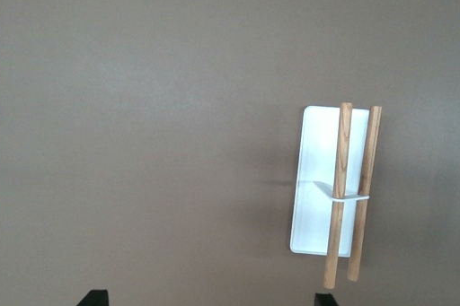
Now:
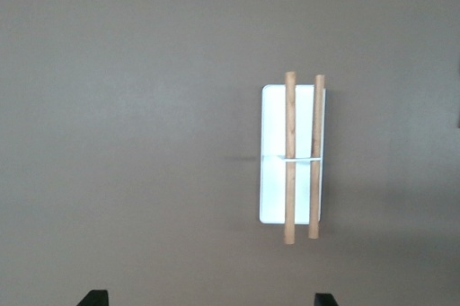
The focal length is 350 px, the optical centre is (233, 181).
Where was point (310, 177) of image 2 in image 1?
[355, 216]
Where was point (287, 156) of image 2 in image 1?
[335, 195]
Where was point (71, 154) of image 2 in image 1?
[89, 165]
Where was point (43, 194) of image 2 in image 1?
[56, 205]
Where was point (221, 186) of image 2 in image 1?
[250, 210]
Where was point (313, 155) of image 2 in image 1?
[360, 193]
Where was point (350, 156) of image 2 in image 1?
[392, 187]
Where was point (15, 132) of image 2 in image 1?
[28, 137]
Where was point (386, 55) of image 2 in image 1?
[442, 80]
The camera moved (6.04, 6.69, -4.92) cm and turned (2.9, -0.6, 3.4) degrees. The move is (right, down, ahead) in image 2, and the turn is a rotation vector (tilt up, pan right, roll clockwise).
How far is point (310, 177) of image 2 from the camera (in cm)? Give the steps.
In image 1: (355, 216)
Lens distortion: small
With the camera's turn undone = (355, 216) rotated by (-2.9, 0.6, -3.4) degrees = (362, 227)
Shift in x = 362 - 310 = 52 px
Pixels from centre = 362 - 233 = 129 px
Depth = (focal length · move right - pixels from centre · move ahead) / shift = (350 · 6.04 - 129 · (-4.92)) / 52 = (2114 - (-634.68)) / 52 = 2748.68 / 52 = 52.9 cm
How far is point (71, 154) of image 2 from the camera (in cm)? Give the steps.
In image 1: (89, 165)
Lens distortion: small
With the camera's turn undone = (89, 165) rotated by (-2.9, 0.6, -3.4) degrees = (93, 191)
Shift in y = 191 - 154 = 37 px
Pixels from centre = 191 - 181 = 10 px
Depth = (focal length · move down - pixels from centre · move ahead) / shift = (350 · 6.69 - 10 · (-4.92)) / 37 = (2341.5 - (-49.2)) / 37 = 2390.7 / 37 = 64.6 cm
